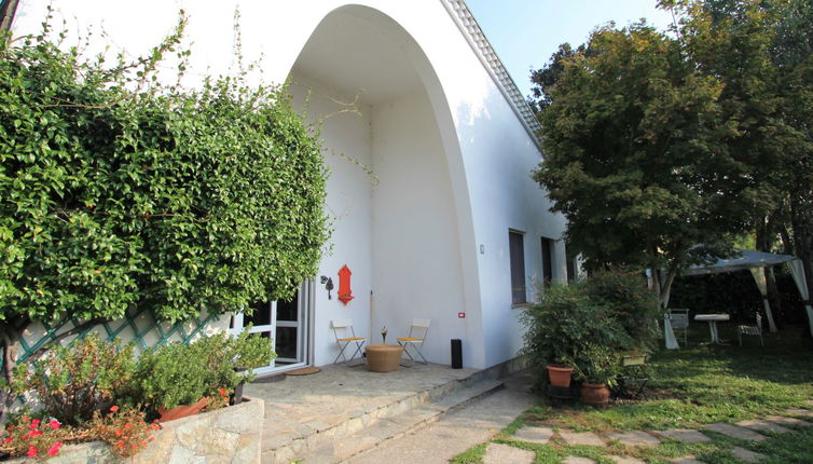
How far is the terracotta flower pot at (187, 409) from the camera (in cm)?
270.5
